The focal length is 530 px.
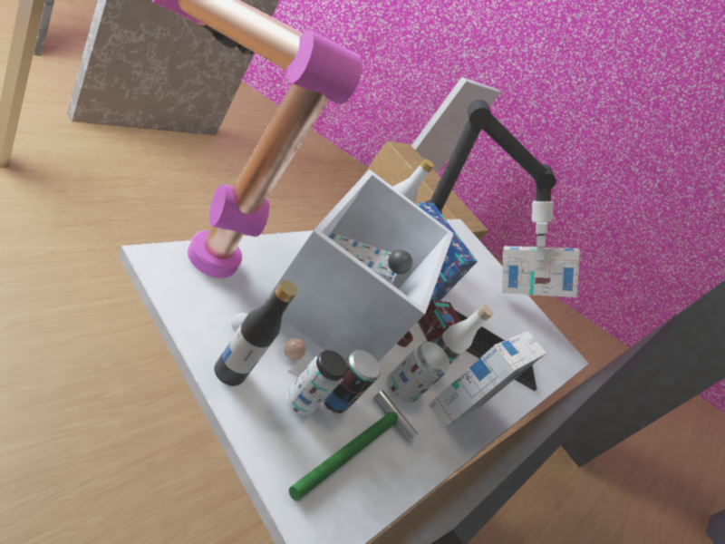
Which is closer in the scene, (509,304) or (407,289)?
(407,289)

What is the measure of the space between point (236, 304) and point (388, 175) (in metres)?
1.538

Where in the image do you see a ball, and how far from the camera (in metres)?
(294, 349), 1.010 metres

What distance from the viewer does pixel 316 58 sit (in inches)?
31.07

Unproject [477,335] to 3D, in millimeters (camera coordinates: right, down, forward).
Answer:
(314, 172, 1450)

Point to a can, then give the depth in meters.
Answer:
(353, 382), 0.946 meters

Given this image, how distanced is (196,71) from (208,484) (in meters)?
1.960

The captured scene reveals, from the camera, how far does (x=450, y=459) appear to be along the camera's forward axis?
3.580 feet

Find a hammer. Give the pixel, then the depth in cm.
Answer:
(355, 446), 94.5 cm

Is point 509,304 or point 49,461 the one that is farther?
point 509,304

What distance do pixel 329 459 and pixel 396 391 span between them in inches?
10.28

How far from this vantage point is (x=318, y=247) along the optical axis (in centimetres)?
99.3

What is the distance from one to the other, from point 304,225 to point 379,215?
1.626 metres

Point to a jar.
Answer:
[316, 382]

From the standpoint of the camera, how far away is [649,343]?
1.301 metres

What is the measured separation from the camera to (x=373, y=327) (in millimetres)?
1043

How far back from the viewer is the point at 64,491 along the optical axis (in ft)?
4.647

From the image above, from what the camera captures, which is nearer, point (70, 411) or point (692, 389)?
point (70, 411)

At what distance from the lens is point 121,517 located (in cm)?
144.9

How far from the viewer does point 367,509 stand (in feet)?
2.953

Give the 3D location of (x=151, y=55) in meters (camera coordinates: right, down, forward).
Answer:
(-0.965, -0.990, 2.426)
